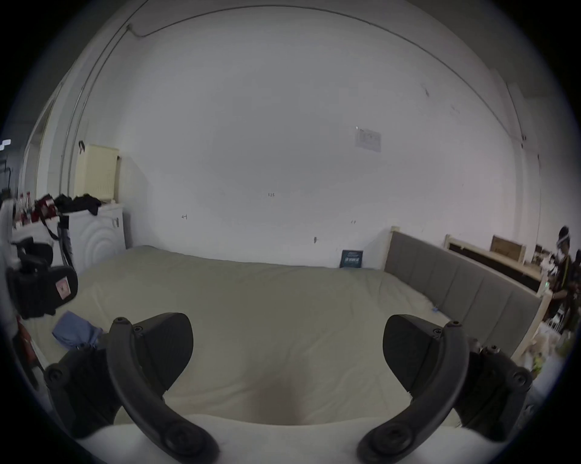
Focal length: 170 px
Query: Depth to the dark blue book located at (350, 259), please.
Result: Roughly 124.3 centimetres.
